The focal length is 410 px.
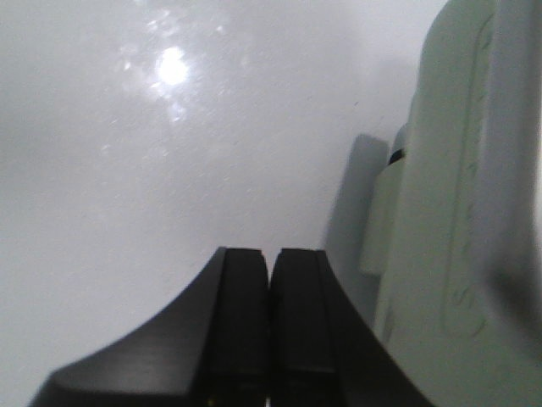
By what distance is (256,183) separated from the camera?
0.320 m

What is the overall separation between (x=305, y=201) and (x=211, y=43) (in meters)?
0.143

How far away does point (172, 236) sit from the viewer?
28.8 centimetres

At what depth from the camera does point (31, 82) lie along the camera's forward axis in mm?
279

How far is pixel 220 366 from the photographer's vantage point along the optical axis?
7.2 centimetres

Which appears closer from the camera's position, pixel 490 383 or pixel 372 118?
pixel 490 383

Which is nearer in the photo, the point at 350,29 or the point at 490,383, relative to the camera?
the point at 490,383

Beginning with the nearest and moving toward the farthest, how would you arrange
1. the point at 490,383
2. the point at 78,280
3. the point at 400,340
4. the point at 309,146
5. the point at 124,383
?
the point at 124,383
the point at 490,383
the point at 400,340
the point at 78,280
the point at 309,146

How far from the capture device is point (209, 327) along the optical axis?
0.256ft

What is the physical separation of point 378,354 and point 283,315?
0.065 ft

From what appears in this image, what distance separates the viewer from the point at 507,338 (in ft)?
0.368

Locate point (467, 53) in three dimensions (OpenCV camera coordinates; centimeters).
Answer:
(9.4, -6.2, 20.0)

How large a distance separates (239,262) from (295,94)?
0.263 metres

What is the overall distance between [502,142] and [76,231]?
241 millimetres

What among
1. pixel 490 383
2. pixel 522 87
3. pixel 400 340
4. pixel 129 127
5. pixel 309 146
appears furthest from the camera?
pixel 309 146

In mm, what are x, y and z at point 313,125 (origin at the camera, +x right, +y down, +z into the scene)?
(35, -50, 349)

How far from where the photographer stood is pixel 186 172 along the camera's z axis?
0.302 metres

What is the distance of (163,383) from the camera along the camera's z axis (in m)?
0.062

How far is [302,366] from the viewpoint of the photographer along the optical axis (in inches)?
2.80

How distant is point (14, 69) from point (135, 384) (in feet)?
0.927

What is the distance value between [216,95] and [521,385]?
257 millimetres

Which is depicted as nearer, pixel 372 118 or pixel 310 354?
pixel 310 354

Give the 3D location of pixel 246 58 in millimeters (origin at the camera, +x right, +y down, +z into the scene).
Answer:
(-21, -100, 333)
